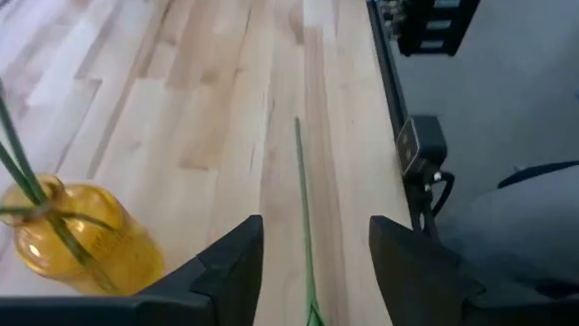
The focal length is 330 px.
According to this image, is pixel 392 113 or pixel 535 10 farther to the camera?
pixel 535 10

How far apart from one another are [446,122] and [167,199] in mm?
1370

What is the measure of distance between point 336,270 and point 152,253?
0.509ft

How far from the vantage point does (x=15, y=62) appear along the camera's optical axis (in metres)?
0.46

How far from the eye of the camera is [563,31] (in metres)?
1.76

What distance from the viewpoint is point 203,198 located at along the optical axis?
318 mm

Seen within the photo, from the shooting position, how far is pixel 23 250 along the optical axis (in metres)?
0.20

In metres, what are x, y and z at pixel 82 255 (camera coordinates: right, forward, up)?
(-0.128, 0.198, -0.057)

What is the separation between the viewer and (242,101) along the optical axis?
0.39 m

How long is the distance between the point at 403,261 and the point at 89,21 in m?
0.60

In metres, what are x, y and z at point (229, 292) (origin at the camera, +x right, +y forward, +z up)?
(-0.012, 0.066, -0.026)

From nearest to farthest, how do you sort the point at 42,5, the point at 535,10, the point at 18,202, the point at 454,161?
the point at 18,202, the point at 42,5, the point at 454,161, the point at 535,10

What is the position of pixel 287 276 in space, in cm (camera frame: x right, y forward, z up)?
(-0.1, 27.2, -9.5)

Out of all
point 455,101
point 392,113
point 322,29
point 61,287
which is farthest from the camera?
point 455,101

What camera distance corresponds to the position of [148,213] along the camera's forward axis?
0.31 metres

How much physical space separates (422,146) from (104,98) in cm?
37.6

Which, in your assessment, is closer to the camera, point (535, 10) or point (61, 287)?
point (61, 287)

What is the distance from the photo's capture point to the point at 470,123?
1.41 metres

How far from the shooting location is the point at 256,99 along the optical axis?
395mm

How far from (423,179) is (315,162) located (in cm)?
10.6

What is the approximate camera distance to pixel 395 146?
34.7 cm

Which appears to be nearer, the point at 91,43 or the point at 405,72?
the point at 91,43

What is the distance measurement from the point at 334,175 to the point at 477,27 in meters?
1.91
